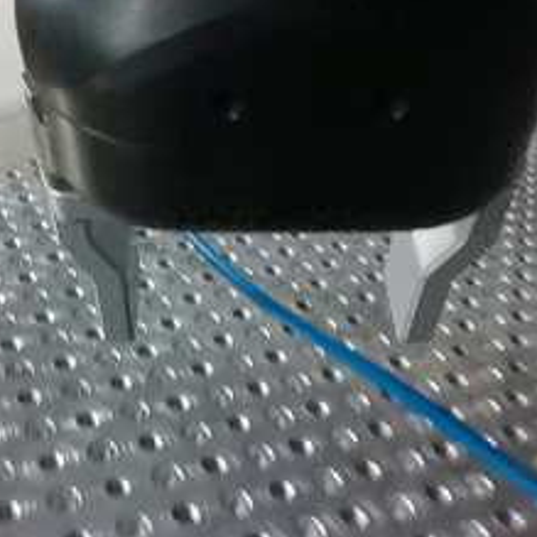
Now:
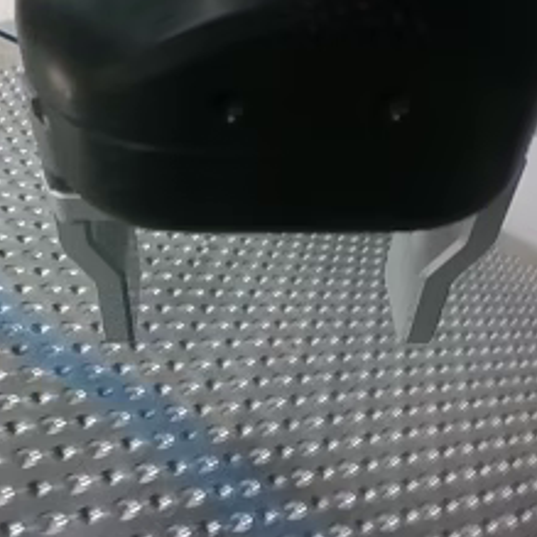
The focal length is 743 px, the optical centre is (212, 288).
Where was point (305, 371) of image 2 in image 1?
out of view
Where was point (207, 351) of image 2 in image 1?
[498, 287]
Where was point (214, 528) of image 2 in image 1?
out of view
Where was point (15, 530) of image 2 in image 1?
[373, 475]
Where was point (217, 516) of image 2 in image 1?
out of view
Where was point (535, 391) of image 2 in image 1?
out of view
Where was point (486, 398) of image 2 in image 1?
out of view
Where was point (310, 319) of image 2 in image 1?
out of view
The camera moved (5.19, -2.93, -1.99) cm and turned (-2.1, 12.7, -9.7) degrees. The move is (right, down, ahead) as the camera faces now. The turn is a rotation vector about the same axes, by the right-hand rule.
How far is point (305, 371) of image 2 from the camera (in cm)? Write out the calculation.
In image 1: out of view, so can't triangulate
Depth ≈ 38.4 cm
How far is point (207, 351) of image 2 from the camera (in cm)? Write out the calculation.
In image 1: (498, 287)
Lens distortion: small
Without the rotation = (498, 287) rotated by (2.1, -12.7, 9.7) degrees = (320, 293)
Shift in x = 320 - 207 = 113 px
Pixels from centre = 320 - 212 = 108 px
Depth = (focal length · move right - pixels from centre · move ahead) / shift = (743 · 5.19 - 108 · (-1.99)) / 113 = (3856.17 - (-214.92)) / 113 = 4071.09 / 113 = 36.0 cm
